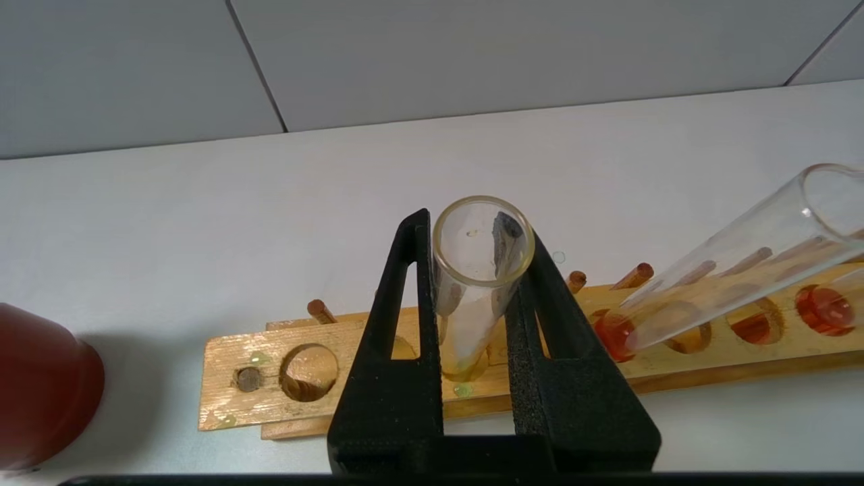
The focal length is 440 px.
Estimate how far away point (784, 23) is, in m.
0.298
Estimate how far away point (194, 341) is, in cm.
26.6
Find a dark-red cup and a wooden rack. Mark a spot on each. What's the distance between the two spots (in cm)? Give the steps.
Dark-red cup: at (40, 391), depth ≈ 20.8 cm
Wooden rack: at (271, 350), depth ≈ 17.4 cm
Gap across the image ≈ 12.7 cm
Depth gap = 20.8 − 17.4 = 3.4 cm
Distance = √(gap across the image² + depth gap²) = √(12.7² + 3.4²) = 13.1 cm
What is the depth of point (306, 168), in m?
0.326
